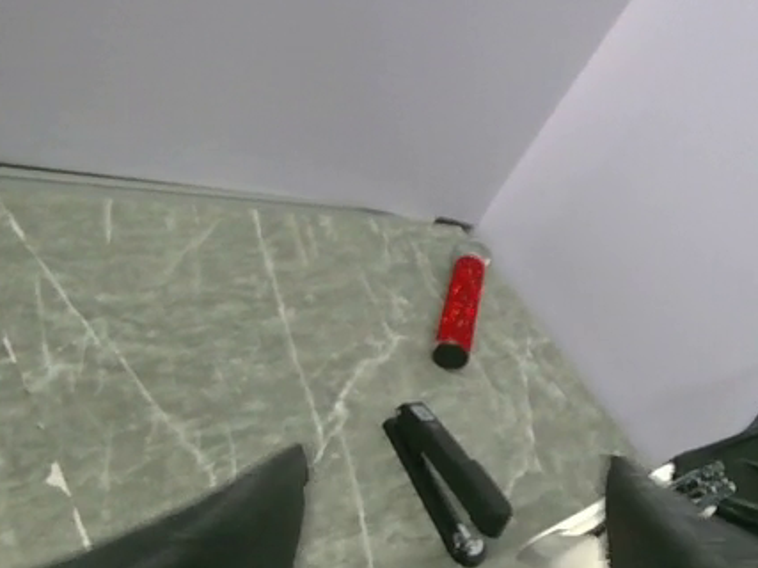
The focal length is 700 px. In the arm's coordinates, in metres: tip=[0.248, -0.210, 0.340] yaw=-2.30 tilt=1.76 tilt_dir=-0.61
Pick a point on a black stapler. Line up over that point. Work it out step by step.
Black stapler: at (432, 455)
Spot straight below the gripper: below the image
Offset right in the image ~ 0.124 m
Offset up in the image ~ 0.322 m
Image right, in the arm's axes = (cos(yaw), sin(yaw)) = (cos(-2.30), sin(-2.30)) = (-0.666, -0.746)
Image up, in the arm's axes = (-sin(yaw), cos(yaw)) = (0.746, -0.666)
Move = offset right * image right + offset up * image up = 0.124 * (-0.666, -0.746) + 0.322 * (0.746, -0.666) = (0.158, -0.307) m
Goal = tip + move = (0.248, -0.210) + (0.158, -0.307) = (0.406, -0.517) m
Distance to move = sqrt(0.158**2 + (-0.307)**2) = 0.345 m
Lined up already (within 0.02 m)? 0.345 >= 0.02, so no
